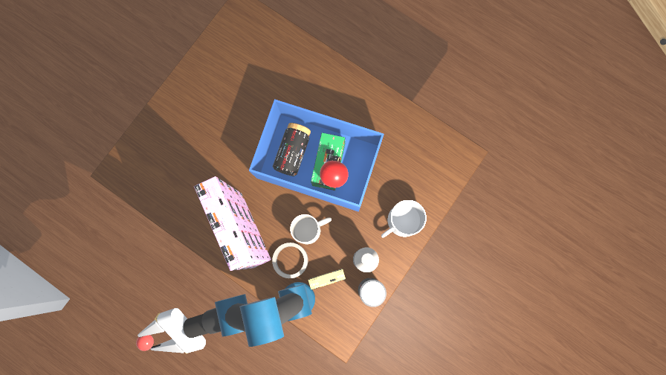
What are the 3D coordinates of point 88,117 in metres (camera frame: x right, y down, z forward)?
(-1.100, -0.316, 2.173)

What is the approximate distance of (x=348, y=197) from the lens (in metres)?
1.343

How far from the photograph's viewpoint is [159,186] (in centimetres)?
136.0

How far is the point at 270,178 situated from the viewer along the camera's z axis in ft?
4.066

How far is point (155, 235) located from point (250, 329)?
1358 millimetres

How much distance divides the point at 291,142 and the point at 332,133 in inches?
5.35

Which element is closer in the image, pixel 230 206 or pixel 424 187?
pixel 230 206

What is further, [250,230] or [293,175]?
[293,175]

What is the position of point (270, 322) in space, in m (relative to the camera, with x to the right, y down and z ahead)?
(-0.115, 0.247, 0.885)

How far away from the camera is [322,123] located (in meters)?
1.328

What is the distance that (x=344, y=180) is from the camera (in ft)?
4.001

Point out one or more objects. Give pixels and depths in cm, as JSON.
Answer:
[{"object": "box", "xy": [327, 154], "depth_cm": 128.4}, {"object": "ball", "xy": [145, 342], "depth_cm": 116.3}]

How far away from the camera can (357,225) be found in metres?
1.334

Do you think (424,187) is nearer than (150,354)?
Yes

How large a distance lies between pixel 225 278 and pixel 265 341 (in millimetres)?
1236

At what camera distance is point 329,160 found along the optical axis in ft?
4.206

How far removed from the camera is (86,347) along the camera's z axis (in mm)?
2028

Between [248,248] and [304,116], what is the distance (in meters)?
0.429
